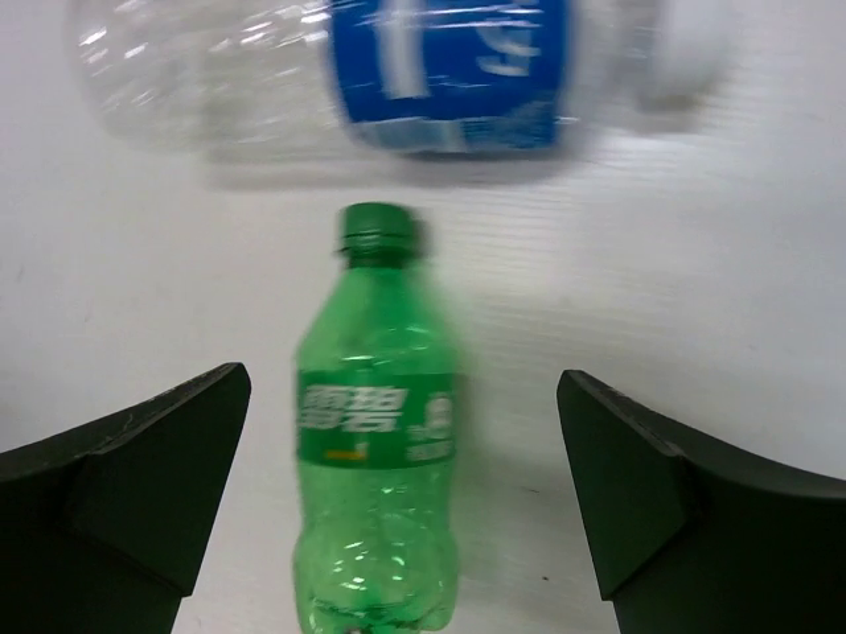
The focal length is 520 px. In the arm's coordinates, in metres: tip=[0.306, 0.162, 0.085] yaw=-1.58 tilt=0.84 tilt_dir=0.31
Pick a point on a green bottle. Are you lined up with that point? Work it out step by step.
Green bottle: at (377, 357)
Where the gripper would land if lowered vertically: (427, 368)
Gap right in the image ~ -0.015 m
Gap up in the image ~ 0.004 m
Image right, in the arm's axes = (cos(yaw), sin(yaw)) = (cos(-1.58), sin(-1.58)) = (-0.009, -1.000)
Image up, in the arm's axes = (-sin(yaw), cos(yaw)) = (1.000, -0.009)
Move = gap right * image right + gap up * image up = -0.015 * (-0.009, -1.000) + 0.004 * (1.000, -0.009) = (0.004, 0.015) m
Target = tip + move = (0.306, 0.162) + (0.004, 0.015) = (0.310, 0.177) m
Distance to move = sqrt(0.004**2 + 0.015**2) = 0.016 m
Lined up (within 0.02 m)? 0.016 < 0.02, so yes
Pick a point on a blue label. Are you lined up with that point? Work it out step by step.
Blue label: at (439, 75)
Where the gripper would land if lowered vertically: (427, 368)
Gap right in the image ~ 0.007 m
Gap up in the image ~ 0.087 m
Image right, in the arm's axes = (cos(yaw), sin(yaw)) = (cos(-1.58), sin(-1.58)) = (-0.009, -1.000)
Image up, in the arm's axes = (-sin(yaw), cos(yaw)) = (1.000, -0.009)
Move = gap right * image right + gap up * image up = 0.007 * (-0.009, -1.000) + 0.087 * (1.000, -0.009) = (0.087, -0.008) m
Target = tip + move = (0.306, 0.162) + (0.087, -0.008) = (0.393, 0.154) m
Distance to move = sqrt(0.087**2 + (-0.008)**2) = 0.087 m
Lined up (within 0.02 m)? 0.087 >= 0.02, so no
